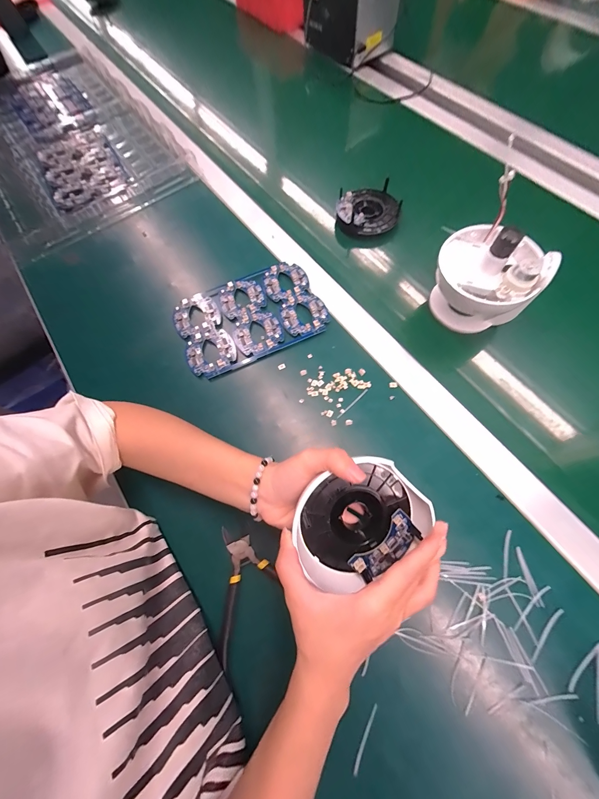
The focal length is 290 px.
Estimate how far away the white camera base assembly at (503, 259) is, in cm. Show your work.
Opposite edges: (506, 166), (454, 331)
Physical size ≈ 21.6 cm
Apparent size = √((506 - 454)² + (331 - 166)²) = 173 px
Depth = focal length × physical size / apparent size = 290 × 21.6 / 173 = 36.2 cm
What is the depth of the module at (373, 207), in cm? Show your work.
Opposite edges: (336, 207), (401, 207)
Physical size ≈ 10.6 cm
Apparent size = 401 - 336 = 65 px
Depth = focal length × physical size / apparent size = 290 × 10.6 / 65 = 47.3 cm
